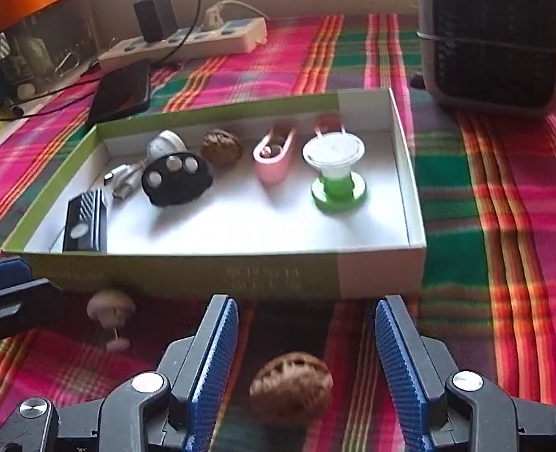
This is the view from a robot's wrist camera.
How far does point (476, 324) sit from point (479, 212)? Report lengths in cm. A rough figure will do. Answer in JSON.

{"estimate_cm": 7}

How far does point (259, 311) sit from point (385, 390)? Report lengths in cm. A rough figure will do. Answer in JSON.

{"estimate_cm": 7}

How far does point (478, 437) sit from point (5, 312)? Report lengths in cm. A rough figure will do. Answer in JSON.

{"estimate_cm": 16}

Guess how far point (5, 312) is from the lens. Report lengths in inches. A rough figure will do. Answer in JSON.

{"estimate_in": 5}

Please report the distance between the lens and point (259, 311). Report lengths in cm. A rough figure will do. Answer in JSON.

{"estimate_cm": 19}

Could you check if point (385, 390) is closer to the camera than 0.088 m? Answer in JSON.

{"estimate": false}

